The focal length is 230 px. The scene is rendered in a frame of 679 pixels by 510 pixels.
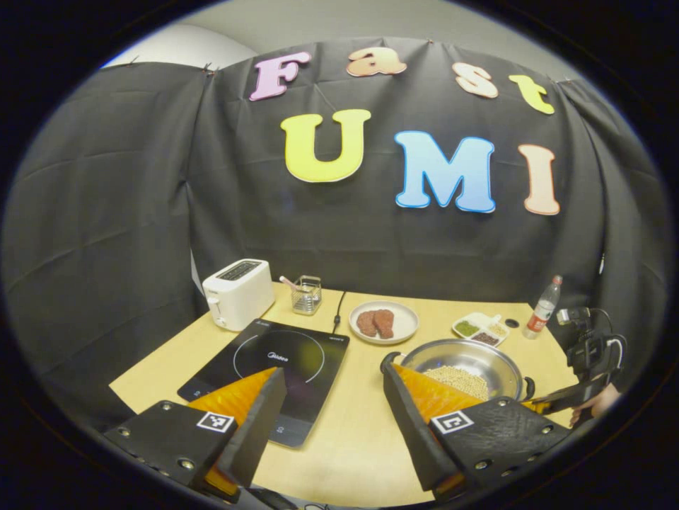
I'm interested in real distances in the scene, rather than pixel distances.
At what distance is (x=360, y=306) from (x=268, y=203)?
58.8 cm

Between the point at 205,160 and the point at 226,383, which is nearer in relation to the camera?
the point at 226,383

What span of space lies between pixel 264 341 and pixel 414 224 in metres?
0.66

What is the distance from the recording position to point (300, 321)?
2.272 ft

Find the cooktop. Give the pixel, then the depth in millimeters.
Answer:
(300, 353), 482 millimeters

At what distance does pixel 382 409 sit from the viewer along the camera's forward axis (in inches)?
14.04

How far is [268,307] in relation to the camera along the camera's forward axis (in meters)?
0.75

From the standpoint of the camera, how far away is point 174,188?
2.722 feet

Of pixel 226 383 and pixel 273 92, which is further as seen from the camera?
pixel 273 92

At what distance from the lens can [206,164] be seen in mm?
881

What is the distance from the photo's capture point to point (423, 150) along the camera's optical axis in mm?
697

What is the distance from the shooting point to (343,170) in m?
0.78

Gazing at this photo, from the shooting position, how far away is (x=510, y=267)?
0.74 m

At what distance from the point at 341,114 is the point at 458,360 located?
0.98m

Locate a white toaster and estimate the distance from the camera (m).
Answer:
(237, 292), 0.583 m

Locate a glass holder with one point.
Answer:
(306, 294)

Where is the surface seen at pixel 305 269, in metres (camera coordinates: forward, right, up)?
(0.942, -0.145, -0.069)

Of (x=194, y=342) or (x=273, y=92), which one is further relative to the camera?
(x=273, y=92)

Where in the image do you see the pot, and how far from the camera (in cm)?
(449, 353), 45.5 cm

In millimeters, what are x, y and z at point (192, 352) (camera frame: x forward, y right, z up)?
(492, -421, -315)

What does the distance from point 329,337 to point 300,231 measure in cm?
50.9
